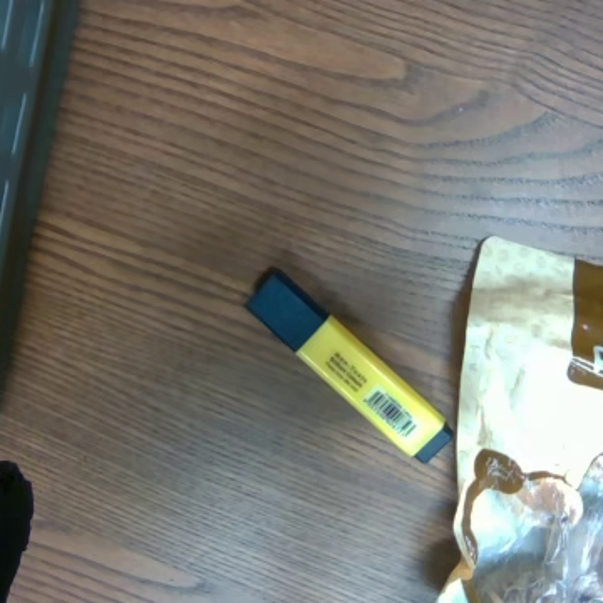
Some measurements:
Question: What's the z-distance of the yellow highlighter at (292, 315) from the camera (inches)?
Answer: I'd say 9.9 in.

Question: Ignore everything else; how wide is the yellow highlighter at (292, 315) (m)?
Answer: Best guess: 0.024 m.

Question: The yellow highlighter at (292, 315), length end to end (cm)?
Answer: It measures roughly 11.5 cm.

